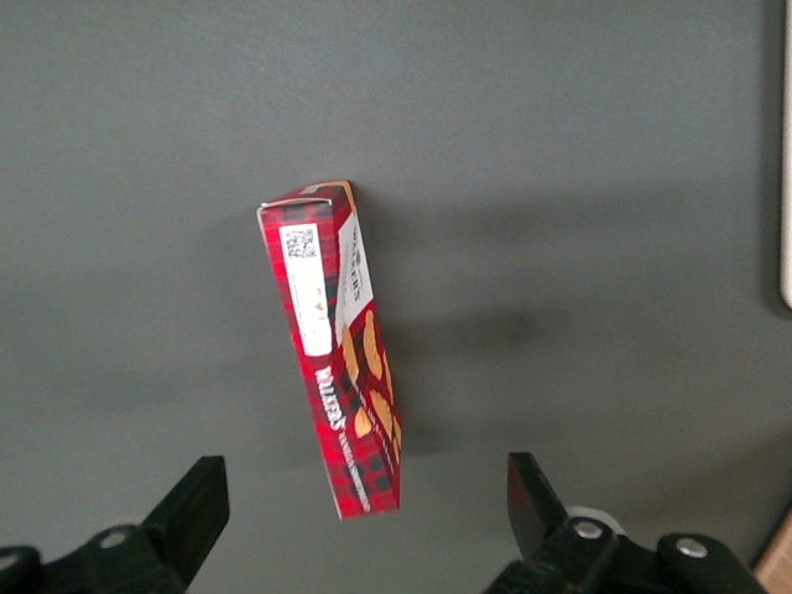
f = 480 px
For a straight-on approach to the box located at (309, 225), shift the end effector 34mm left and 77mm up.
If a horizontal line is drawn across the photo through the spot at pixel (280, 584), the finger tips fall above it.
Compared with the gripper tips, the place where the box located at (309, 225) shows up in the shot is higher.
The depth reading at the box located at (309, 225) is 251mm.
